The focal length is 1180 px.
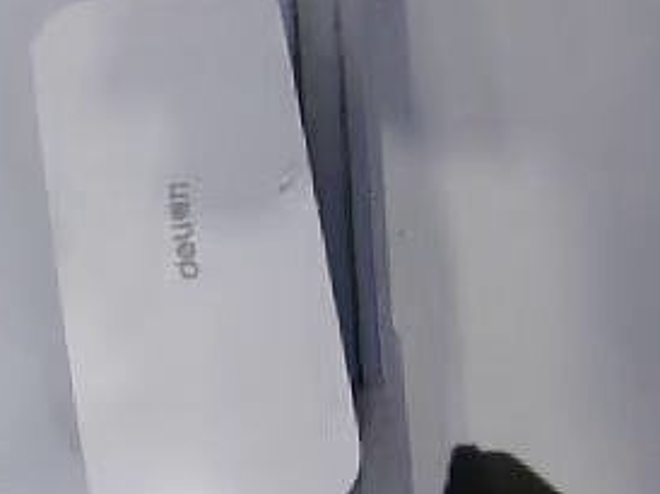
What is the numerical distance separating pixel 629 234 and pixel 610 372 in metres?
0.04

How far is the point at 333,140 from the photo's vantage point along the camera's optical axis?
0.31 meters

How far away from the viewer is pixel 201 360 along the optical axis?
265 millimetres

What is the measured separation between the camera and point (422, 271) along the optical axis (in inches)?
12.34

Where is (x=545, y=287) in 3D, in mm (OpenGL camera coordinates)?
(55, -11, -314)

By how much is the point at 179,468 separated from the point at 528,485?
162mm

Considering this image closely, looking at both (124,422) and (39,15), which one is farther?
(39,15)

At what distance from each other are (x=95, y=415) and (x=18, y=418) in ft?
0.14

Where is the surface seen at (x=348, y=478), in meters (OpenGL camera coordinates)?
(0.004, -0.051, -0.264)

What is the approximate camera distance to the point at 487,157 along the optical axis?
320 mm

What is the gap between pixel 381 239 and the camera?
1.020 feet

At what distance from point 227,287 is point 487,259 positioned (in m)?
0.08

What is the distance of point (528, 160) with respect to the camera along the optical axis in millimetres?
320

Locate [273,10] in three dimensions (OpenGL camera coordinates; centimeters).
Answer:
(-1.4, 5.7, -29.0)

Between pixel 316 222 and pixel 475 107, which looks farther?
pixel 475 107

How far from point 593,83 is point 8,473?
0.18 metres

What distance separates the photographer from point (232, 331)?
26.6 centimetres

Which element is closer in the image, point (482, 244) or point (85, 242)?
point (85, 242)

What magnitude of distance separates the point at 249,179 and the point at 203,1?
50 millimetres

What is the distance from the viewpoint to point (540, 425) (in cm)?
30.7

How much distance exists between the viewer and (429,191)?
317 mm
